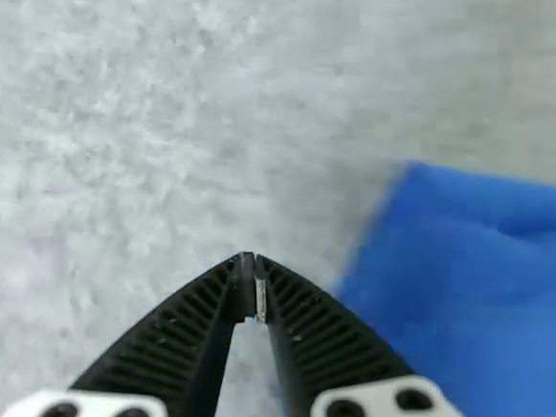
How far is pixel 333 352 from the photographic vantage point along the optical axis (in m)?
0.09

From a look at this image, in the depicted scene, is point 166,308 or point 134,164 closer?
point 166,308

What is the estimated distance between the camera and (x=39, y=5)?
128 mm

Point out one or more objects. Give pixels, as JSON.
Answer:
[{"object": "blue shirt", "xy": [476, 285]}]

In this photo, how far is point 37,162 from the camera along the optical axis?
5.53 inches

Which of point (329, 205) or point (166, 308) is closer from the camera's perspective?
point (166, 308)

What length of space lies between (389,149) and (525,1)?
0.06 metres

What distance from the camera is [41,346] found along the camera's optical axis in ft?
0.48

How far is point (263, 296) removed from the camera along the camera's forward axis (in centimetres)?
11.4

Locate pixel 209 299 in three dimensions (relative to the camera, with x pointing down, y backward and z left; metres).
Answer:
(0.023, -0.108, 0.017)

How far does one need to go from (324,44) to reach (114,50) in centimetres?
6.5

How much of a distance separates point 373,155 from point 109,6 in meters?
0.09

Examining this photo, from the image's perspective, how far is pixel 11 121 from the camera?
0.449 ft

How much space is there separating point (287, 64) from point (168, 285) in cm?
8.0

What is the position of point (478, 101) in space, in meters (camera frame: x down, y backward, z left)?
(-0.032, -0.131, -0.060)

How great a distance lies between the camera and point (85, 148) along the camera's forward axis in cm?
14.0

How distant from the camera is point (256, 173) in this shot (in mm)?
136
